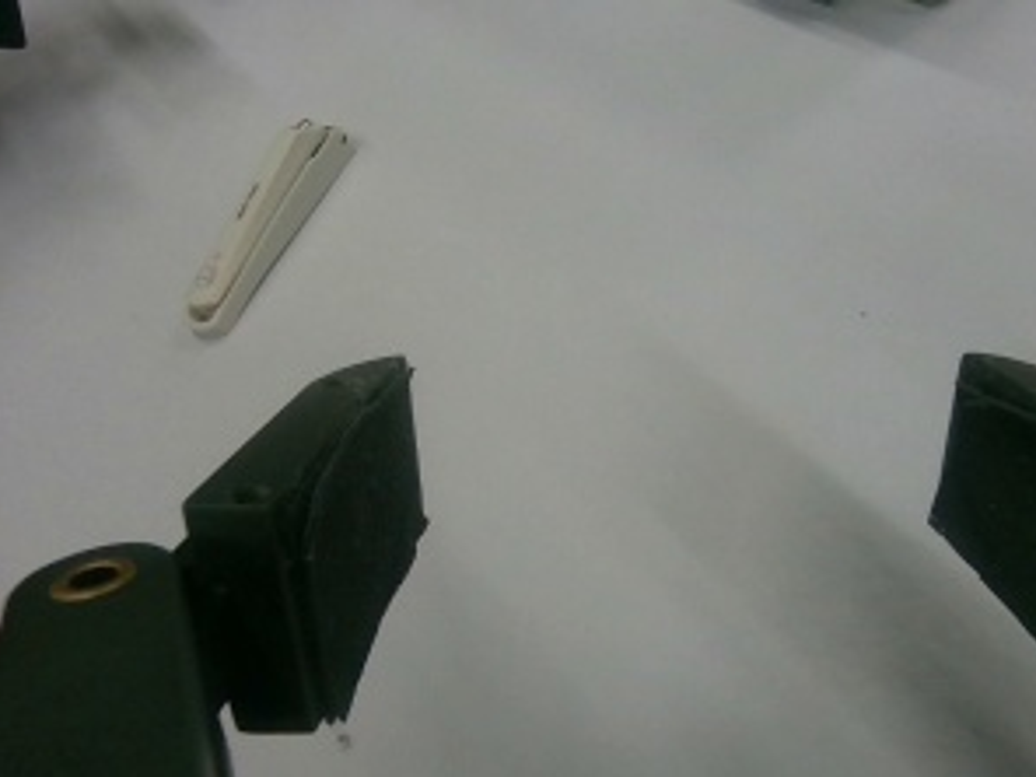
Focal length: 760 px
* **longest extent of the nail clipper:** 71 millimetres.
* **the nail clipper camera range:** 213 millimetres.
